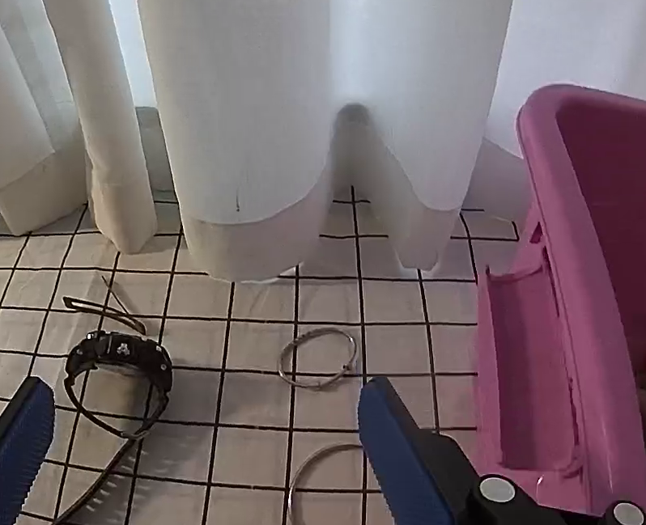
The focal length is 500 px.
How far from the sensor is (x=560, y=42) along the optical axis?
0.27 metres

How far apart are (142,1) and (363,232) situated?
0.25 m

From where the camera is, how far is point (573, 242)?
0.512 feet

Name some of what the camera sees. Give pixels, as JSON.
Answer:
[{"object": "watch", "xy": [120, 365]}]

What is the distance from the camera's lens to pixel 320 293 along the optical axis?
36.2 cm

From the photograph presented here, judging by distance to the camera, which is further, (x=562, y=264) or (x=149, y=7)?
(x=149, y=7)

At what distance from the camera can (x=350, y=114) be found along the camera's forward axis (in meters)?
0.36

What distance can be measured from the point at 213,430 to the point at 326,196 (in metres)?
0.19

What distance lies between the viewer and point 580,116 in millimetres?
217

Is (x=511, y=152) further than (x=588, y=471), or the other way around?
(x=511, y=152)

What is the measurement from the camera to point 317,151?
320 millimetres

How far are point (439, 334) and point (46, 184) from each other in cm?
32.8

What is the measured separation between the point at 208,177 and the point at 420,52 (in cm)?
14.8

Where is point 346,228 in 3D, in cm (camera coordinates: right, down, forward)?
(1.9, -2.7, 40.1)

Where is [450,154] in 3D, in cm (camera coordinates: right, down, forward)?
(8.0, -6.5, 29.4)

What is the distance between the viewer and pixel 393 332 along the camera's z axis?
347 mm

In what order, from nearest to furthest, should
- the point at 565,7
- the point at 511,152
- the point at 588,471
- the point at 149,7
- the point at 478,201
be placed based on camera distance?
the point at 588,471
the point at 149,7
the point at 565,7
the point at 511,152
the point at 478,201

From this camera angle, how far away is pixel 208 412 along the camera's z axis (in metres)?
0.30
